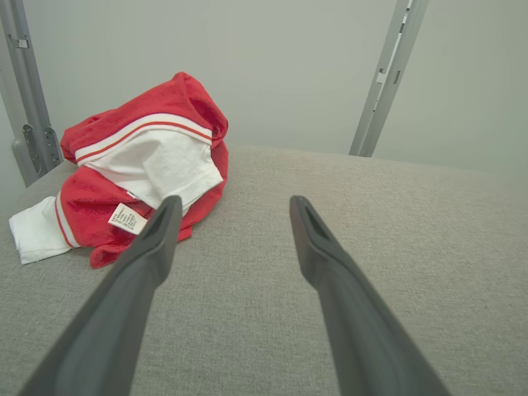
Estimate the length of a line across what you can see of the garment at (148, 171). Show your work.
True size ≈ 23.6 cm
Endpoints: (14, 239), (224, 134)
Size in pixels = √((224 - 14)² + (239 - 134)²) = 235 px
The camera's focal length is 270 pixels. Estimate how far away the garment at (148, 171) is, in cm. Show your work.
Distance = focal length · true size / size in pixels = 270 · 23.6 / 235 = 27.1 cm
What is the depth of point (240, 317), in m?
0.22
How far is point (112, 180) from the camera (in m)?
0.27
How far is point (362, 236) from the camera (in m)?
0.30
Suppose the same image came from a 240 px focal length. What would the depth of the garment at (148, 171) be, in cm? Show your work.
Distance = focal length · true size / size in pixels = 240 · 23.6 / 235 = 24.1 cm
